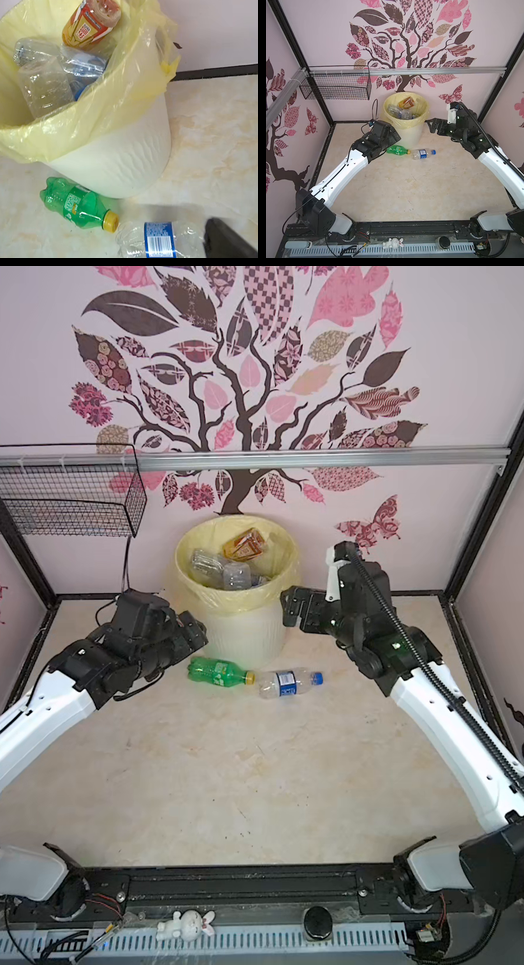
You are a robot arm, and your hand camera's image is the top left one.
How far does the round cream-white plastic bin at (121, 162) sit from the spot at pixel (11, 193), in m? Approximately 0.360 meters
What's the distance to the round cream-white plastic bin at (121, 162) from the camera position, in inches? Approximately 12.7 inches
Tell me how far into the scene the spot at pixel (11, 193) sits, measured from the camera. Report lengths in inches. Approximately 21.1 inches
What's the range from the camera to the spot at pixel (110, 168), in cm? Approximately 32.5 centimeters
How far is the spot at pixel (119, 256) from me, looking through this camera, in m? Approximately 0.418 meters
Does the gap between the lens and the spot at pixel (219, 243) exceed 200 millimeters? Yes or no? No
